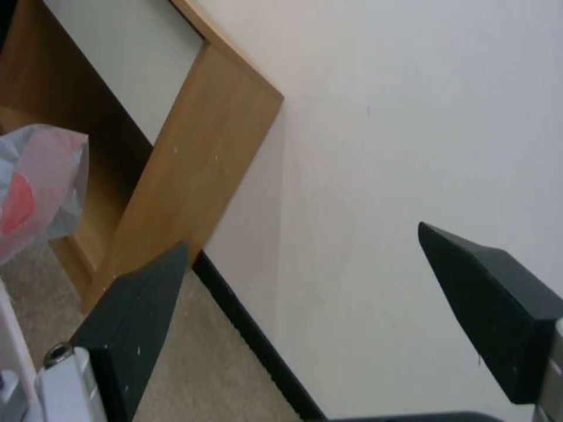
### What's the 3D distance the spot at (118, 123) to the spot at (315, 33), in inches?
Approx. 23.3in

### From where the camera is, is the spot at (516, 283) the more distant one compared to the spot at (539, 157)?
Nope

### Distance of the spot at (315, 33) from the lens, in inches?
Approx. 26.6in

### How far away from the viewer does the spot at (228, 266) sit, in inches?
Approx. 30.8in

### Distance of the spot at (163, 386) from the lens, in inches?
Approx. 21.1in

